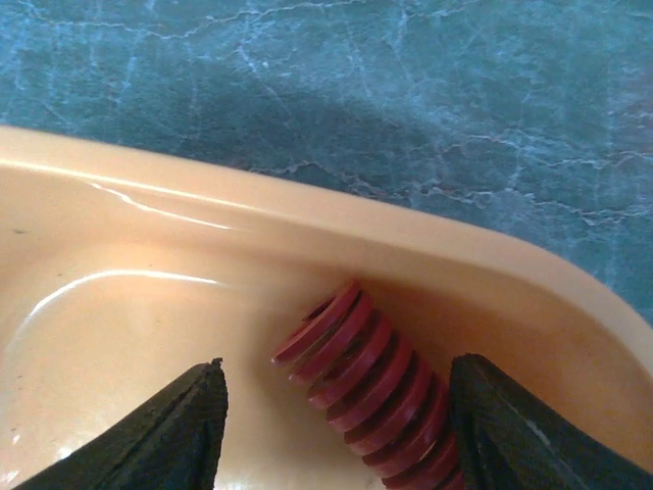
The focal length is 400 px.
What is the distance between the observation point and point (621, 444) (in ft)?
0.228

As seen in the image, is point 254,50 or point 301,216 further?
point 254,50

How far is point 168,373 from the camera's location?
0.109 meters

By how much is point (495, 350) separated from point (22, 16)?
0.512 feet

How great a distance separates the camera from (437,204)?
0.123 m

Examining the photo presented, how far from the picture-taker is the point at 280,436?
112mm

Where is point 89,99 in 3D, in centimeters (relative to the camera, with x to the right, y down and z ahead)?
(-6.9, -4.2, 11.5)

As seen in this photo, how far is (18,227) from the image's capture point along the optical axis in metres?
0.080

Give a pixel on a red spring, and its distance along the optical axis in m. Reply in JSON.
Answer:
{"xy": [378, 387], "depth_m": 0.085}

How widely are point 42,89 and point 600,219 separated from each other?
17.7cm

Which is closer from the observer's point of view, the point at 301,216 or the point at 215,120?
the point at 301,216

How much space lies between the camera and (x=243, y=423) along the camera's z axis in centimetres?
11.1

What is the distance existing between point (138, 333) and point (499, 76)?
0.136 metres

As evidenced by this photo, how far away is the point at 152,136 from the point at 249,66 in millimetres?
36

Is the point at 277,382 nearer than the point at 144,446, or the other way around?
the point at 144,446

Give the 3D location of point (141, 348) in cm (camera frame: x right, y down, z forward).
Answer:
(-5.0, 2.9, 10.9)

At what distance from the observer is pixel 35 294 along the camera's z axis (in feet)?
0.346

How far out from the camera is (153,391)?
0.109 m
